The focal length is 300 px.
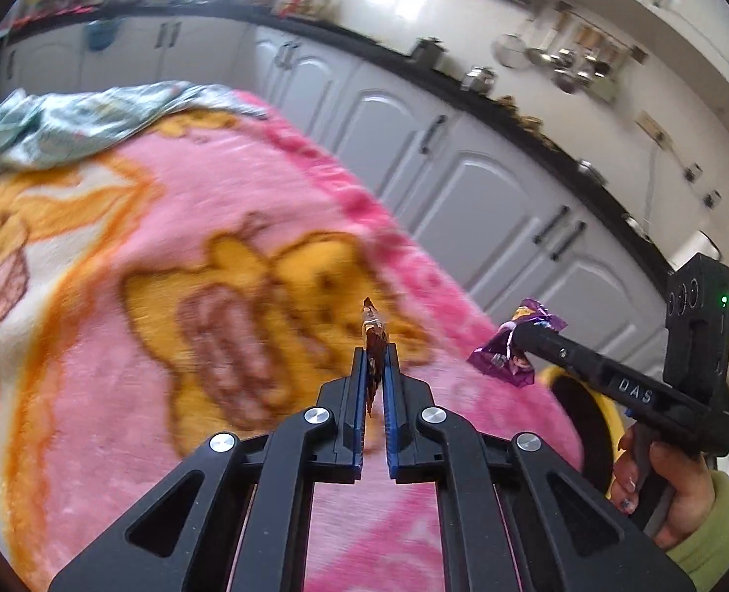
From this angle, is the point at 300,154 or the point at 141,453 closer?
the point at 141,453

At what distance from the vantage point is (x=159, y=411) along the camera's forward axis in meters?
0.121

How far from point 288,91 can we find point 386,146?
0.548 m

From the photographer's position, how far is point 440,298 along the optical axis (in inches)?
11.18

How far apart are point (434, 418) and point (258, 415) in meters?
0.109

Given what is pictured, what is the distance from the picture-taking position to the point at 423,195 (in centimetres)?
81.9

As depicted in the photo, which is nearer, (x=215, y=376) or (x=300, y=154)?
(x=215, y=376)

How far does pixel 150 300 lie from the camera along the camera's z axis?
15.6cm

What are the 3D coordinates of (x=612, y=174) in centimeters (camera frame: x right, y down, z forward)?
(96.1, -46.5, 80.7)

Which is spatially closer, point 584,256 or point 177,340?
point 177,340

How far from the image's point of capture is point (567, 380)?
423 mm

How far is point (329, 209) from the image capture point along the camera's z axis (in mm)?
299

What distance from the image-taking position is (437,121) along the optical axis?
2.274ft

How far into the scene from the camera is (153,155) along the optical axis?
0.240 meters

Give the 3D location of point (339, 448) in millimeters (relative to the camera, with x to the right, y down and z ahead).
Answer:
(-6, 39, 70)

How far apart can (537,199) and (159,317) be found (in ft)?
2.477

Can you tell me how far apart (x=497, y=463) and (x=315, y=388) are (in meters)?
0.128

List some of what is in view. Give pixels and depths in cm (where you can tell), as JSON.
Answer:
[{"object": "brown candy bar wrapper", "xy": [372, 328]}, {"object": "purple wrapper", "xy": [509, 352], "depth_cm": 18.8}, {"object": "pink blanket", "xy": [126, 268], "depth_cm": 15.5}]
